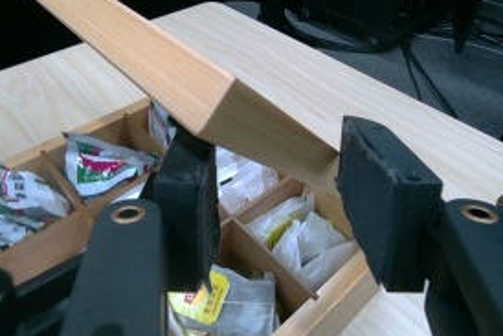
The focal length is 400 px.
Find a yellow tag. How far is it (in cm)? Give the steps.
Pixel: (197, 305)
Edge pixels: (179, 313), (228, 288)
Apparent size = sqrt((228 - 179)^2 + (313 - 288)^2) = 55 px
Real size ≈ 3.0 cm
Distance from the camera = focal length * real size / apparent size = 400 * 3.0 / 55 = 21.8 cm
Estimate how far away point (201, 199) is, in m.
0.071
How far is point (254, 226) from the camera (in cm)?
26.6
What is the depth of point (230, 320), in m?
0.224
